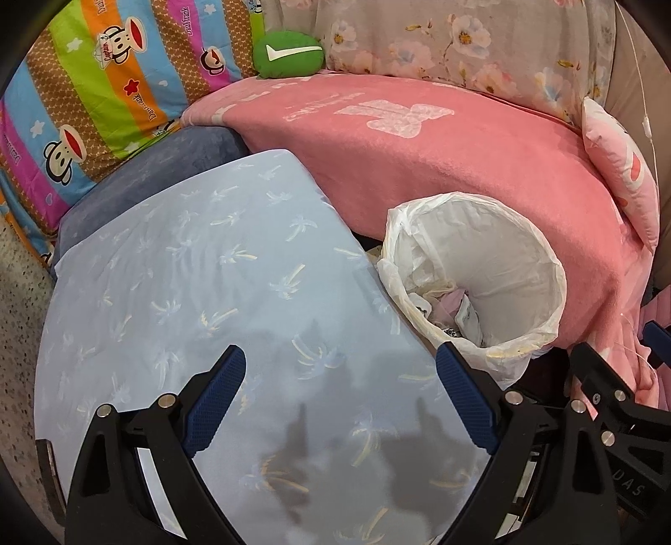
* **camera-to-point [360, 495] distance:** 14.7 cm
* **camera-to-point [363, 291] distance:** 26.6 cm
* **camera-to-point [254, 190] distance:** 40.2 cm
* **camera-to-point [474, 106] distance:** 56.2 cm
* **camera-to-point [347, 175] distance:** 50.5 cm
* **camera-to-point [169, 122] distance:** 78.3 cm
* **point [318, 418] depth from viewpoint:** 19.0 cm
